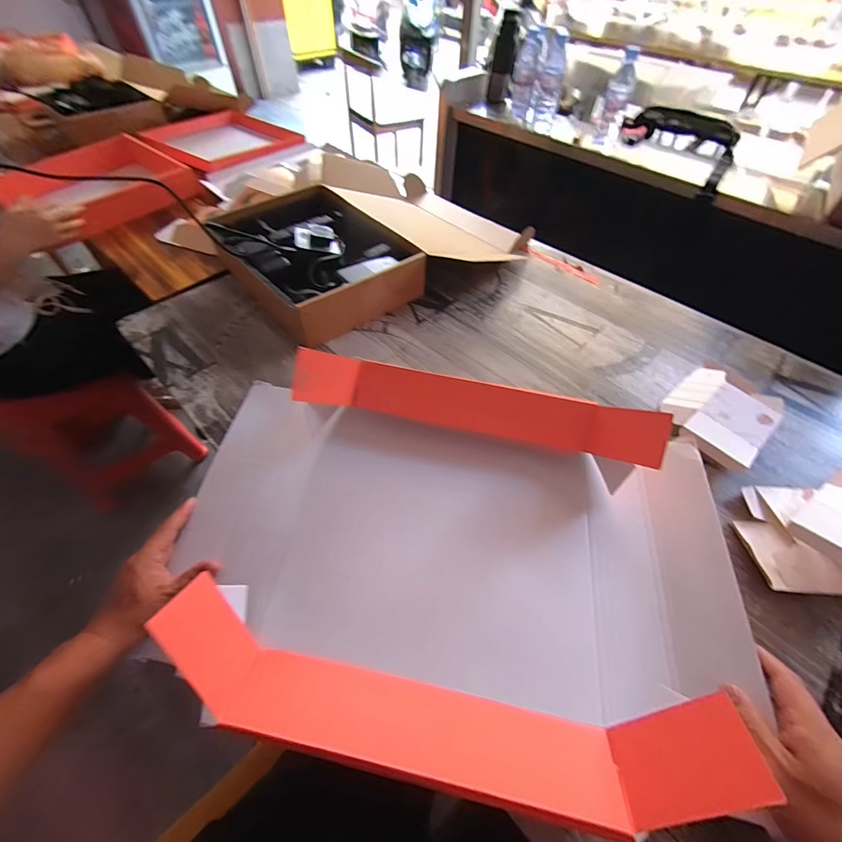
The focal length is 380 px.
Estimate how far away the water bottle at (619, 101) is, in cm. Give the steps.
Edges: (635, 47), (599, 144)
True size ≈ 25.9 cm
Size in the image = √((635 − 599)² + (144 − 47)²) = 103 px
Depth = focal length × true size / size in the image = 380 × 25.9 / 103 = 95.6 cm
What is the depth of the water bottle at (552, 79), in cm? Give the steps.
Edges: (560, 27), (542, 132)
True size ≈ 30.1 cm
Size in the image = √((560 − 542)² + (132 − 27)²) = 107 px
Depth = focal length × true size / size in the image = 380 × 30.1 / 107 = 106.9 cm
